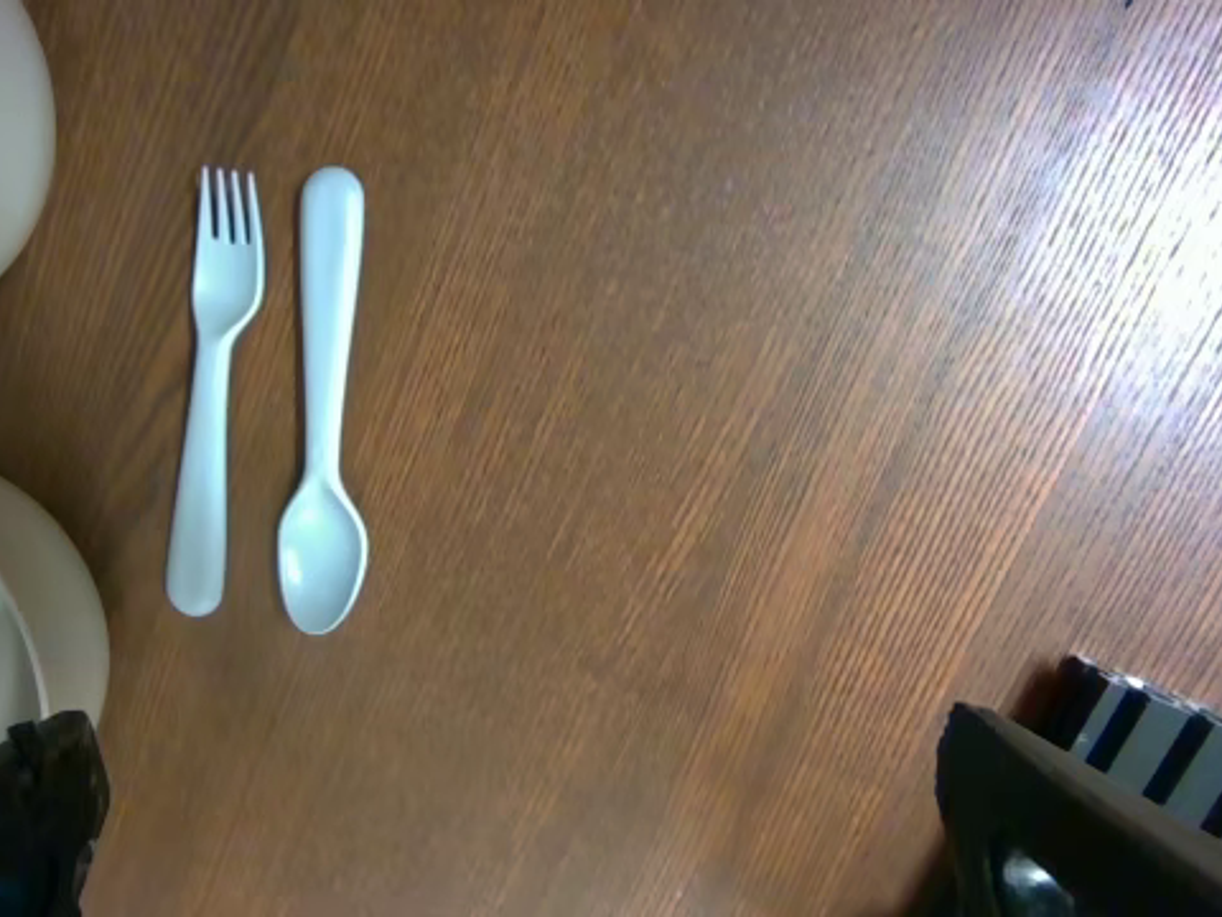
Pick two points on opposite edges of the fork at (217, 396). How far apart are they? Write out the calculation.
Actual size: about 16.1 cm
Edges: (199, 615), (236, 174)
Apparent size = sqrt((236 - 199)^2 + (615 - 174)^2) = 443 px
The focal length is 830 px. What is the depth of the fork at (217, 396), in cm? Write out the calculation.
Distance = focal length * actual size / apparent size = 830 * 16.1 / 443 = 30.2 cm
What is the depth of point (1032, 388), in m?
0.26
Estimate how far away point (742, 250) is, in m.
0.27
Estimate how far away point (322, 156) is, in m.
0.28
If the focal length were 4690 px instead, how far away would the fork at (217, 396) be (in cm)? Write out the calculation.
Distance = focal length * actual size / apparent size = 4690 * 16.1 / 443 = 170.4 cm
